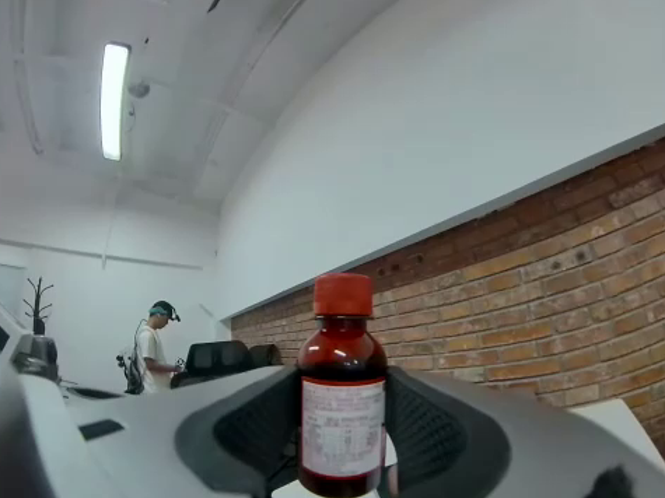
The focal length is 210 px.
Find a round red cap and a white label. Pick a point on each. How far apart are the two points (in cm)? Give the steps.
Round red cap: at (339, 295), depth ~ 10.8 cm
White label: at (342, 417), depth ~ 8.9 cm
Difference across the image ~ 5.7 cm
Depth difference = 10.8 - 8.9 = 1.9 cm
Straight-line distance = sqrt(difference across the image**2 + depth difference**2) = sqrt(5.7**2 + 1.9**2) = 6.0 cm
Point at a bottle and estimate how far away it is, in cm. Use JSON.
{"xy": [342, 365], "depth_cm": 9.7}
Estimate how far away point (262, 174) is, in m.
1.823
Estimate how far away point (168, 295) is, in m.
2.182
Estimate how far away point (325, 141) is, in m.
1.154
